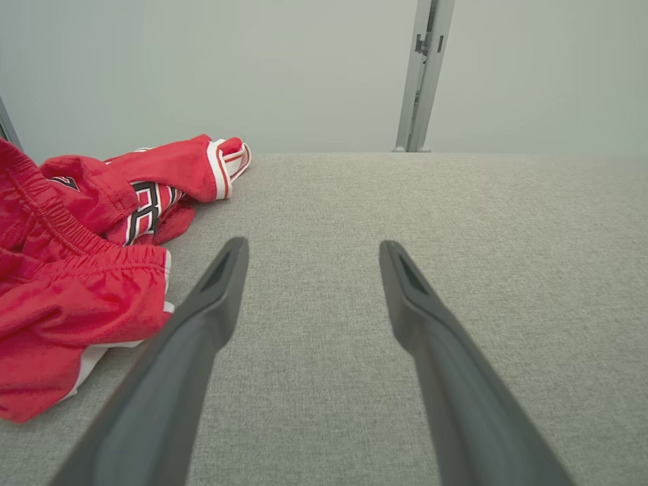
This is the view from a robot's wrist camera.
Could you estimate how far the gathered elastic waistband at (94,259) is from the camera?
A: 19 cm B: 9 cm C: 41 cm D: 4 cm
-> A
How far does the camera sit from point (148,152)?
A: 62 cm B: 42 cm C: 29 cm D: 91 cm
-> C
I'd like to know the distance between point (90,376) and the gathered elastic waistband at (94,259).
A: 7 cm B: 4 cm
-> A
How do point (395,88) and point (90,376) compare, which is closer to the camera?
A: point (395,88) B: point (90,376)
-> B
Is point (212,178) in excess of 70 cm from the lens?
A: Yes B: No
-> B
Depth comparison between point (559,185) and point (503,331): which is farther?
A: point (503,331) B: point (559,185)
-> B
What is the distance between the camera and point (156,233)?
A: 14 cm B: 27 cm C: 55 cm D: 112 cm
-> B
